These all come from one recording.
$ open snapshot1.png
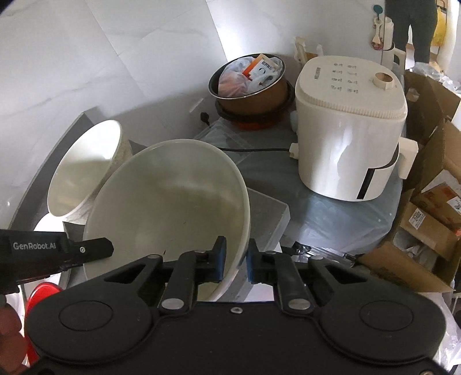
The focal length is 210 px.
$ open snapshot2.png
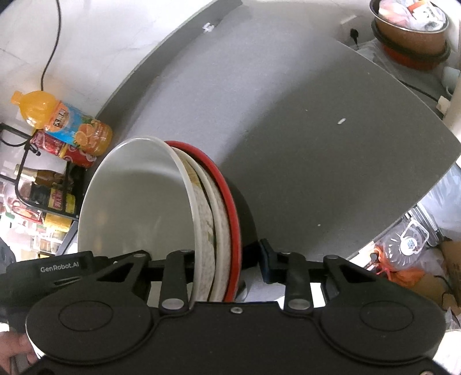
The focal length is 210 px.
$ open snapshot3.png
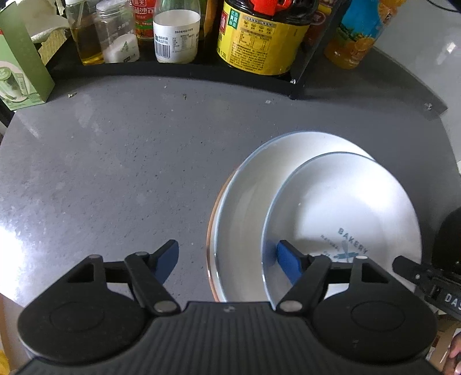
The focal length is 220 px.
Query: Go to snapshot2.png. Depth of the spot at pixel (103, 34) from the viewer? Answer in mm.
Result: ~299 millimeters
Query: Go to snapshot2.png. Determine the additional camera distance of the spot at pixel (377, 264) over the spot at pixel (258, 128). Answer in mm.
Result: ~376 millimeters
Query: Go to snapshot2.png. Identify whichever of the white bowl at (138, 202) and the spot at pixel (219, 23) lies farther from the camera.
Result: The spot at pixel (219, 23)
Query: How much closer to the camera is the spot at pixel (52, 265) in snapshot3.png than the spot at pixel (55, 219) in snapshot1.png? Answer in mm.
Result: 36 millimeters
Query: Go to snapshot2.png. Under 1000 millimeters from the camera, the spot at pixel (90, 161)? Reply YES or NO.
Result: YES
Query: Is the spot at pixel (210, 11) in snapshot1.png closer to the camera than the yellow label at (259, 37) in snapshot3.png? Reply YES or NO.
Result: NO
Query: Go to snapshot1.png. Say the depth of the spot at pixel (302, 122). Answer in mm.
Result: ~343 millimeters
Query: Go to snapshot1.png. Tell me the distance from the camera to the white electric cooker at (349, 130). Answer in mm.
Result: ~279 millimeters
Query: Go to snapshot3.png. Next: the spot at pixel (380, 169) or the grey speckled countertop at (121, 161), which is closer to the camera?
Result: The spot at pixel (380, 169)
